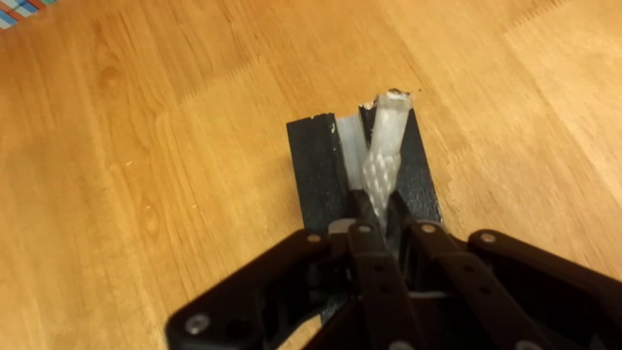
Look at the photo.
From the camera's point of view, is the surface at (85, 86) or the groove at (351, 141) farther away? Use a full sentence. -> Between the surface at (85, 86) and the groove at (351, 141), the one that lies farther from the camera is the surface at (85, 86).
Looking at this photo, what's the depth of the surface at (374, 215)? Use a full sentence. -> The z-distance from the camera to the surface at (374, 215) is 14.3 cm.
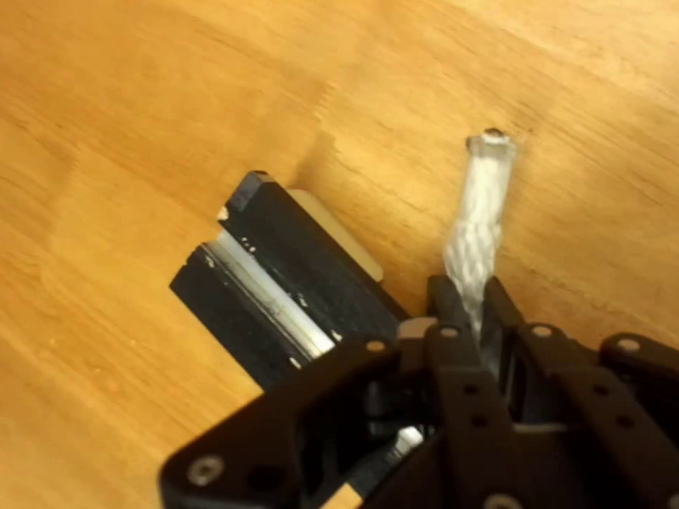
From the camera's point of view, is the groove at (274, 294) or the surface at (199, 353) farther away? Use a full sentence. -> Between the groove at (274, 294) and the surface at (199, 353), the one that lies farther from the camera is the surface at (199, 353).
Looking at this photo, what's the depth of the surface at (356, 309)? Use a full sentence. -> The z-distance from the camera to the surface at (356, 309) is 20.2 cm.
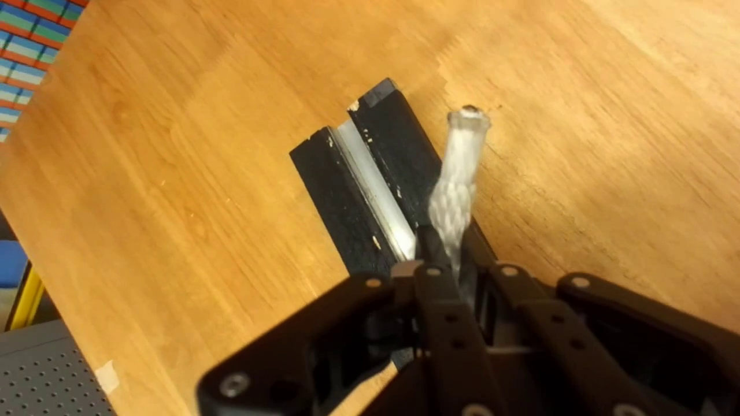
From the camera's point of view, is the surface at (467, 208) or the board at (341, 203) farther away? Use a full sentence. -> Between the surface at (467, 208) and the board at (341, 203), the one that lies farther from the camera is the board at (341, 203).
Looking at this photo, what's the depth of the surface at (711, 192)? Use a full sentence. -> The z-distance from the camera to the surface at (711, 192) is 20.8 cm.
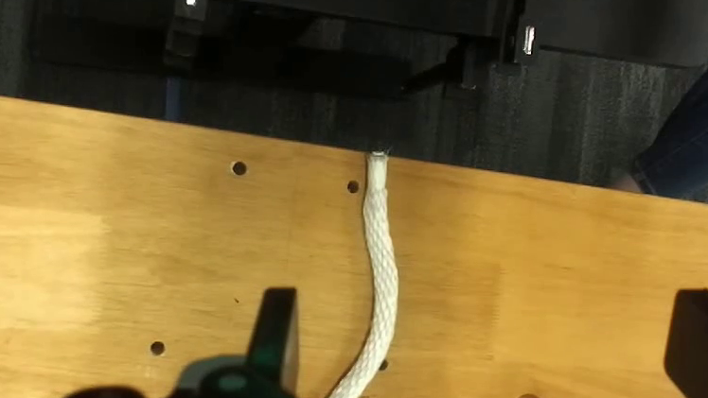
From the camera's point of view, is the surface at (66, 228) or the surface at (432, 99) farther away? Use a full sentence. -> Between the surface at (66, 228) and the surface at (432, 99), the one that lies farther from the camera is the surface at (432, 99).
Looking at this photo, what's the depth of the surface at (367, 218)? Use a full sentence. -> The z-distance from the camera to the surface at (367, 218) is 48.8 cm.
